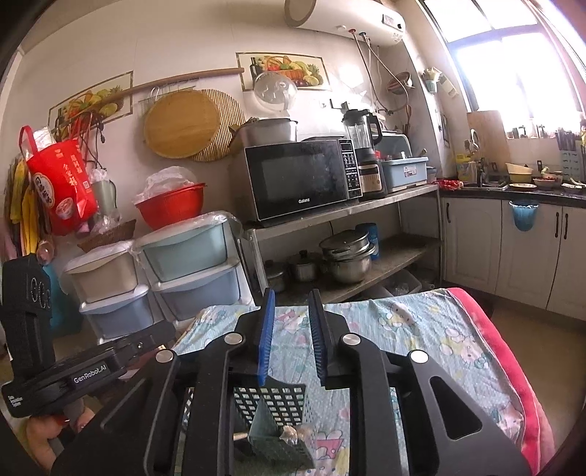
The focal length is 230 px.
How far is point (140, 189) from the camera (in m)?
0.851
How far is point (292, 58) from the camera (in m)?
1.053
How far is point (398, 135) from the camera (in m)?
1.189
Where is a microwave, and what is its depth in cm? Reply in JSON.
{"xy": [275, 181], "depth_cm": 75.3}
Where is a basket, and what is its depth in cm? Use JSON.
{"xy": [171, 207], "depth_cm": 66.5}
